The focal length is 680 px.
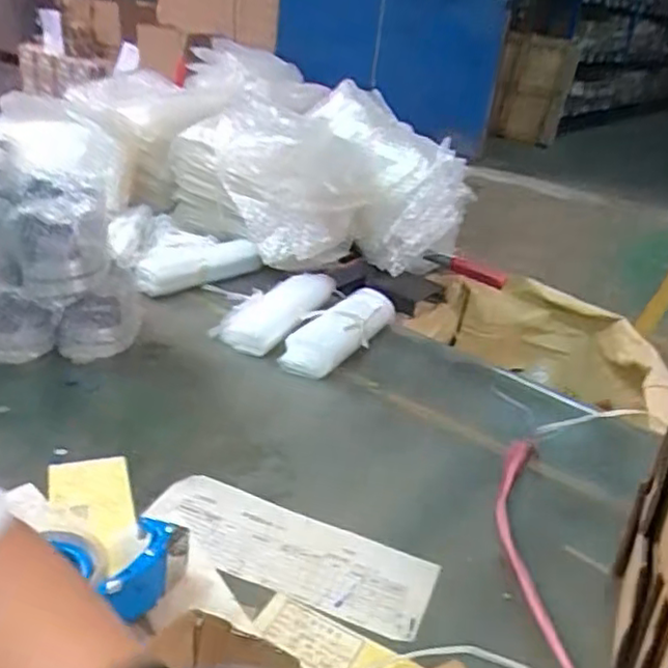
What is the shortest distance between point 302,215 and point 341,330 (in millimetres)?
232

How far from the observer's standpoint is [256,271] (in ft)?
3.94

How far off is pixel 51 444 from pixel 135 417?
0.10 meters

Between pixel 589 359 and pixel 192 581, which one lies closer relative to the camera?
pixel 192 581

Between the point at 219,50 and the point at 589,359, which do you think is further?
the point at 219,50

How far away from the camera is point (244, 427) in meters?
0.85

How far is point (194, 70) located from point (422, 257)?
26.51 inches

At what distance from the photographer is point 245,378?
3.174ft

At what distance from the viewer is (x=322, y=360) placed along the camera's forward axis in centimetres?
97.4

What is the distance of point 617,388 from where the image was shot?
1.35 metres

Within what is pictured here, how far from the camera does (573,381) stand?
4.770ft

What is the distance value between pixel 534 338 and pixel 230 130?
768mm

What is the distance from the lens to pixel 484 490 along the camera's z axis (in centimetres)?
78.2

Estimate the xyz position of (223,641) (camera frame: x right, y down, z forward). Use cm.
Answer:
(-7.9, 21.9, 48.6)

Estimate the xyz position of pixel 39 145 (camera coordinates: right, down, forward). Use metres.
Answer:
(-0.577, -0.370, 1.339)

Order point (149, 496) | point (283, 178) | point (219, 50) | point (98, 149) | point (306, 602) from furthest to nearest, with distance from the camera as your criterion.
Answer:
point (219, 50)
point (98, 149)
point (283, 178)
point (149, 496)
point (306, 602)

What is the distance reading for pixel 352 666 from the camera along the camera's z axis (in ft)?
1.87

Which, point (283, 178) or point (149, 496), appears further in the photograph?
point (283, 178)

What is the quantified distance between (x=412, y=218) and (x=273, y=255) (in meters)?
0.34

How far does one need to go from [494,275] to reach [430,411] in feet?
1.69

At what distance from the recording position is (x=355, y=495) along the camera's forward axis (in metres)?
0.76

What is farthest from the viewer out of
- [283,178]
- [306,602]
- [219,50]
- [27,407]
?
[219,50]

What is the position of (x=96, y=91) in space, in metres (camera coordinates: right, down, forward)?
(-0.514, -0.526, 1.479)
